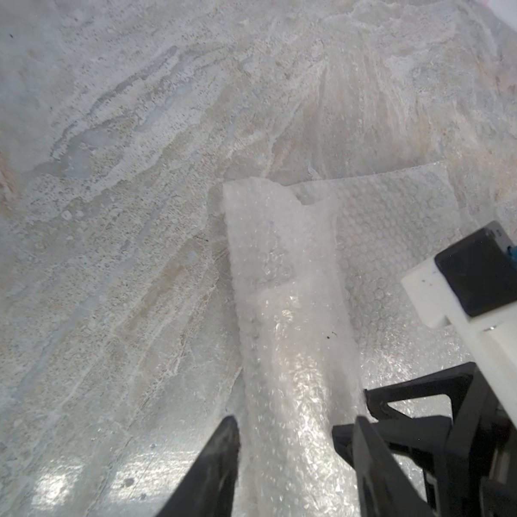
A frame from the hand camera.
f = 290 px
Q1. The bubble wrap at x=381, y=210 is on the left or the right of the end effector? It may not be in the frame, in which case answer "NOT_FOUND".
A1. right

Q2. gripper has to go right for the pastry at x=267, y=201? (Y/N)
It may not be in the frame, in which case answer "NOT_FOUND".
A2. NOT_FOUND

